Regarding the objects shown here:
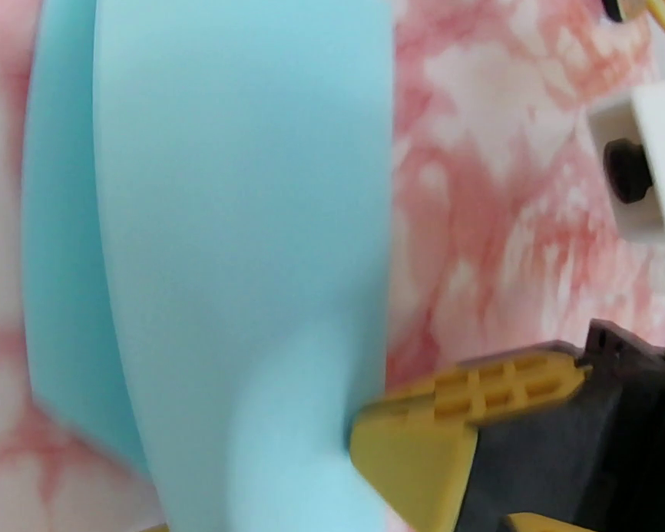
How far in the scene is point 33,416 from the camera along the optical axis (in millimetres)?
85

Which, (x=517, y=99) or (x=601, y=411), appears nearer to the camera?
(x=601, y=411)

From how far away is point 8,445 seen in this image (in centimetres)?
8.0

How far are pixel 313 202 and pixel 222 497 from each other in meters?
0.08

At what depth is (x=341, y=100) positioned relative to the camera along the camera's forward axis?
5.42 inches

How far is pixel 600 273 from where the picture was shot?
0.28 meters

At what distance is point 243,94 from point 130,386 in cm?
7.0

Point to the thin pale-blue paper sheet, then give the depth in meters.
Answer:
(241,196), 0.116 meters

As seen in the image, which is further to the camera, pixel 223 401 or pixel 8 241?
pixel 223 401

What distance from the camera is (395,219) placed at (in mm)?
154

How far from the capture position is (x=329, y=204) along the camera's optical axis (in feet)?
0.44

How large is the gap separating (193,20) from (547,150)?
0.18m

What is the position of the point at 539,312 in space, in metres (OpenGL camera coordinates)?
(0.094, -0.021, -0.224)

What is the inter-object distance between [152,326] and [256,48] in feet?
0.23

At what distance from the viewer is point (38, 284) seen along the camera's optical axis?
8.7cm

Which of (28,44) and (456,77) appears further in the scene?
(456,77)

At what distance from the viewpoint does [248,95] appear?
11.7 cm

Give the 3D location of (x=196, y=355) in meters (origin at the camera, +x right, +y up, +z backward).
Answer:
(-0.029, -0.019, -0.108)
